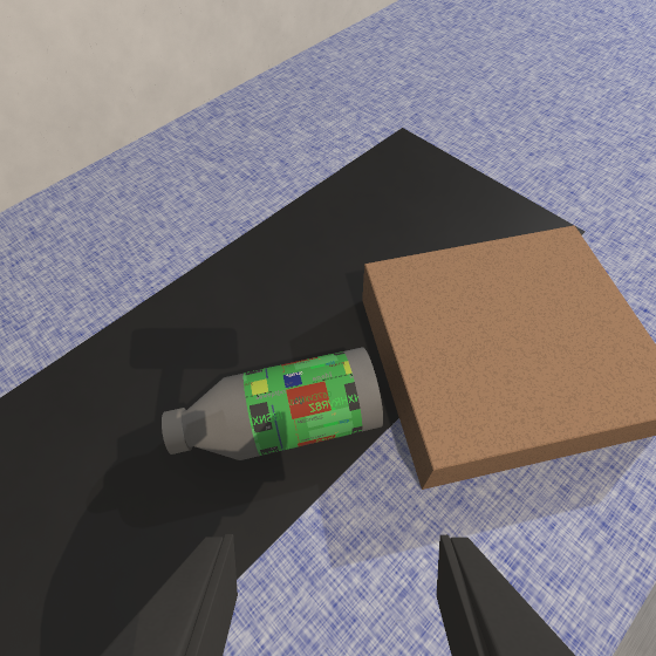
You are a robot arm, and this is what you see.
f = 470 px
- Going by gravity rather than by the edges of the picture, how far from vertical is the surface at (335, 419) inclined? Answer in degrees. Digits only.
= 32
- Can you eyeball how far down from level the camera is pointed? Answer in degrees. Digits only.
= 58
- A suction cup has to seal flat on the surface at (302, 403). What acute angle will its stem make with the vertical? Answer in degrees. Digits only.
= 25
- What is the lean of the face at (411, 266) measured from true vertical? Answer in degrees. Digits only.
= 90
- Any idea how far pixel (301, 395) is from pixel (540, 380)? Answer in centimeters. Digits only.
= 16
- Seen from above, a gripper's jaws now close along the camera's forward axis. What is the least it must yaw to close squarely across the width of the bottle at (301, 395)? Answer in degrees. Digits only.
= 13
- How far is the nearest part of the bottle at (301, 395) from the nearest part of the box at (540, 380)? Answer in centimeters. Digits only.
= 2
